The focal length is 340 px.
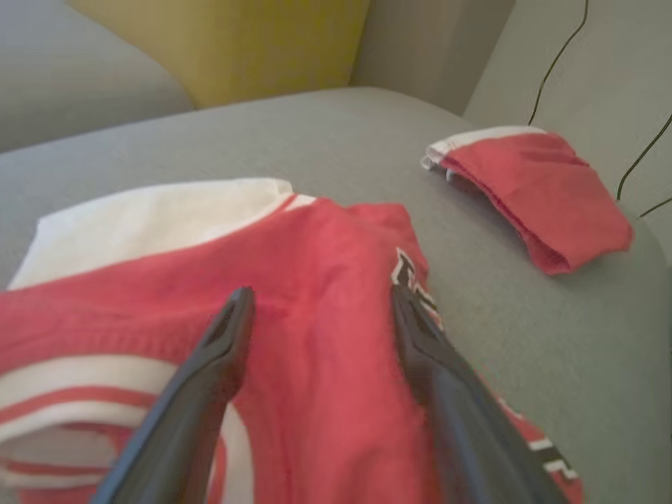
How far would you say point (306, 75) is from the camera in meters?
0.60

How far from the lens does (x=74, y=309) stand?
8.6 centimetres

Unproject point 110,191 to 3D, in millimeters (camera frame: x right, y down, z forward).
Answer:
(-142, -38, 209)

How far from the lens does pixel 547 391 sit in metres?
0.19

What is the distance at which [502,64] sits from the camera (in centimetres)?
76.1

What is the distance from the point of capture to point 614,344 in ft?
0.80

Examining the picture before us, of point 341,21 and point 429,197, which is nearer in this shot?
point 429,197

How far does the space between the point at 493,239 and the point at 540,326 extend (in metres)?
0.08

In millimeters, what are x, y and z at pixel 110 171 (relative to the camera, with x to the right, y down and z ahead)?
(-153, -55, 225)

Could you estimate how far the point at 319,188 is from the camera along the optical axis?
263 millimetres

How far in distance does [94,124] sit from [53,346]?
0.44m

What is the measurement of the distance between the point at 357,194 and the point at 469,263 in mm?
97

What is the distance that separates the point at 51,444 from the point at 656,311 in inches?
16.05

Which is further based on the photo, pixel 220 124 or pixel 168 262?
pixel 220 124

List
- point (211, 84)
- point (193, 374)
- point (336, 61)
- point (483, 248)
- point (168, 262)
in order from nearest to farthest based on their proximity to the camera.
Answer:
point (193, 374) → point (168, 262) → point (483, 248) → point (211, 84) → point (336, 61)

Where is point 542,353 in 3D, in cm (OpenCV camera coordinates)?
(12.7, 6.2, 21.1)

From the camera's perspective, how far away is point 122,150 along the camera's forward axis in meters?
0.25

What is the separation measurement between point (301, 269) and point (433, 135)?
0.36m

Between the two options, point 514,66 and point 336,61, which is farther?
point 514,66

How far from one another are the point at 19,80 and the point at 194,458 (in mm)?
502

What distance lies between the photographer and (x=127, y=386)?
7.8 cm

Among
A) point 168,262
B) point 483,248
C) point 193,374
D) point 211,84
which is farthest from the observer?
point 211,84

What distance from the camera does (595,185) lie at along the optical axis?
0.31 meters
